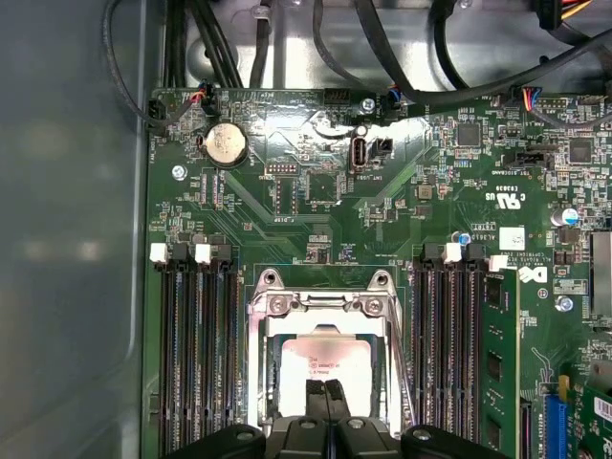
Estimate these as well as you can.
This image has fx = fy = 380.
Relative to the coin battery located at (227, 143), tell me if the silver cpu cover located at (320, 306) is right or left in the image. Answer: right
To put the silver cpu cover located at (320, 306) at the coin battery located at (227, 143), which way in the frame must it move? Answer with up or down. Answer: up
Estimate the width of the coin battery located at (227, 143): is it below 3.9 cm? Answer: yes
